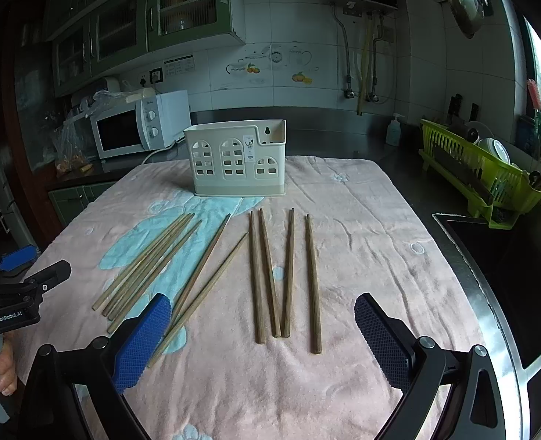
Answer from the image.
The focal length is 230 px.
Depth estimate for the surface at 230,351, please. Give it in mm. No need to be exact. Answer: About 194 mm
Depth ordering question: the surface at 209,373 in front of the surface at 376,221 relative to the camera? Answer: Yes
Say the depth of the surface at 122,70. Give it in mm. No need to be exact. Answer: About 819 mm
